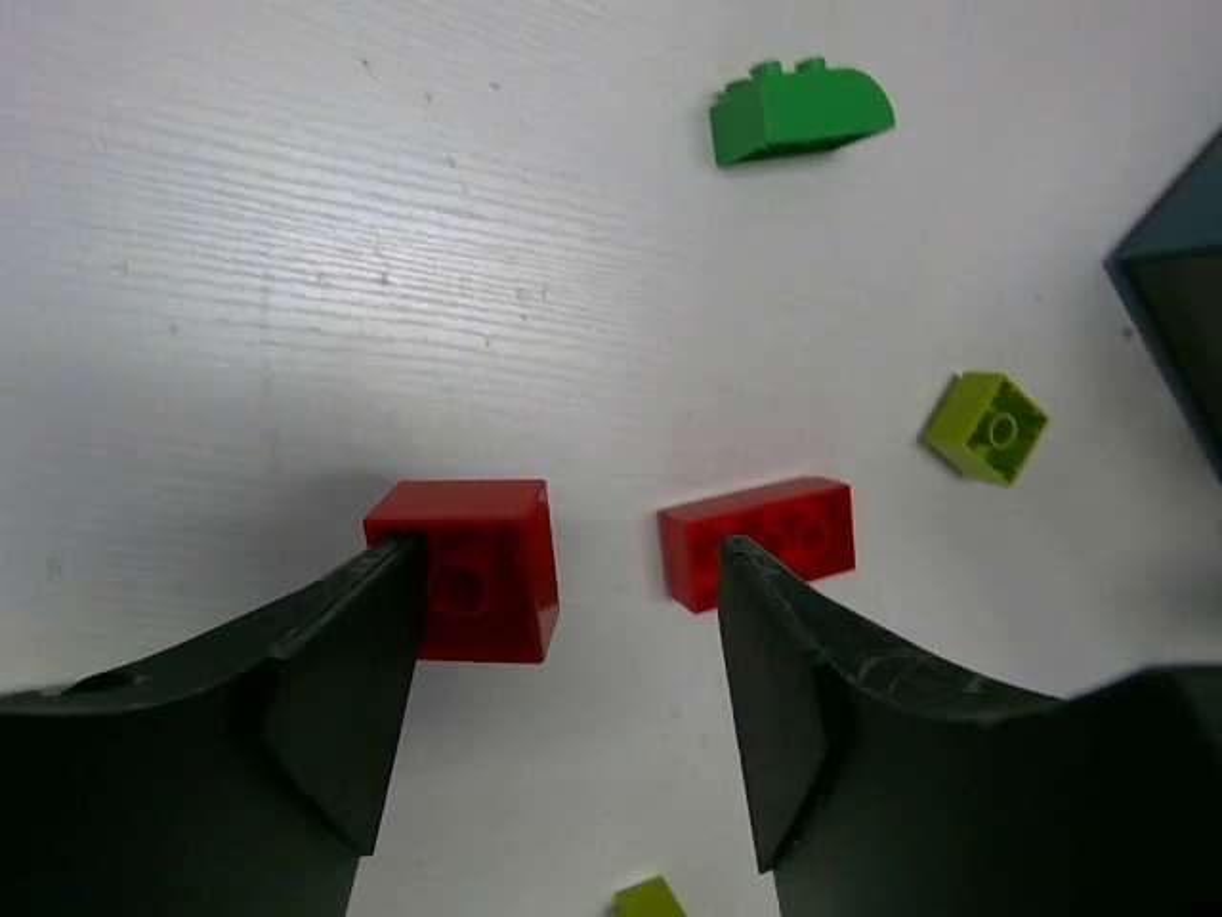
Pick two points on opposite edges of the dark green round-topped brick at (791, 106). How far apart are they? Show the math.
Real size ~ 5.4 cm
Opposite edges: (711, 119), (884, 93)
Size in the image = sqrt((884 - 711)**2 + (119 - 93)**2) = 175 px
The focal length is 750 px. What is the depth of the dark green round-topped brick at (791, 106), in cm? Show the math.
Depth = focal length * real size / size in the image = 750 * 5.4 / 175 = 23.1 cm
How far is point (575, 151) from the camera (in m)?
0.234
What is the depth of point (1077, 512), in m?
0.327
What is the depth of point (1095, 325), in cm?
31.6
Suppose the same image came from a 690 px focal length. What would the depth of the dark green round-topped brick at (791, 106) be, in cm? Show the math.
Depth = focal length * real size / size in the image = 690 * 5.4 / 175 = 21.3 cm
